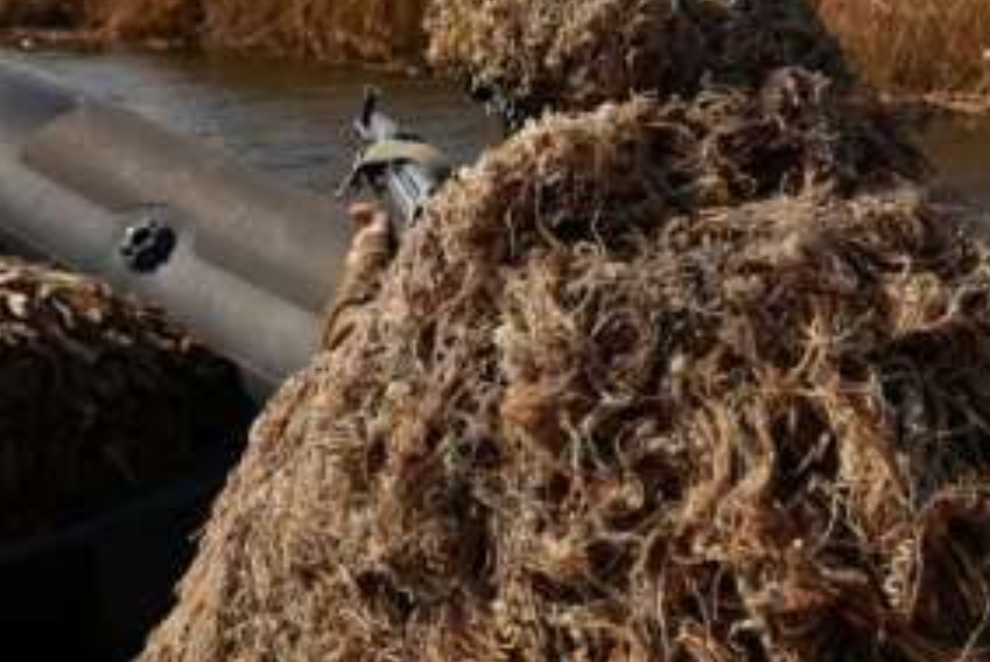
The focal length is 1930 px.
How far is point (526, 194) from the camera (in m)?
1.344
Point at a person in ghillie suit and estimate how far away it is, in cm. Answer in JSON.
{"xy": [624, 8], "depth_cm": 154.8}
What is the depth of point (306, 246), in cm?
240.5
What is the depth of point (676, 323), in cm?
125.8
